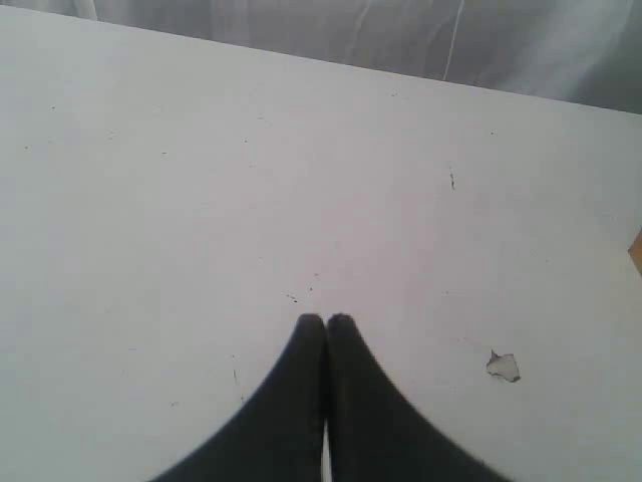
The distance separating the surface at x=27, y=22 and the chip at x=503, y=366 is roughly 0.712 meters.
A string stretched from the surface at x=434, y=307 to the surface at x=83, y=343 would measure 0.218 meters.
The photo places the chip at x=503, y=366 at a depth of 0.306 meters.
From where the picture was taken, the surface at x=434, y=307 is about 0.337 meters away.
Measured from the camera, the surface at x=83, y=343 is 0.278 meters away.
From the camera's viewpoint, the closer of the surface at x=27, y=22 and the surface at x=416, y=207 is the surface at x=416, y=207.
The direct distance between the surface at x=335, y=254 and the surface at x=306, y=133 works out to 0.191 meters.
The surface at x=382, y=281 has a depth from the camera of 0.350 meters.
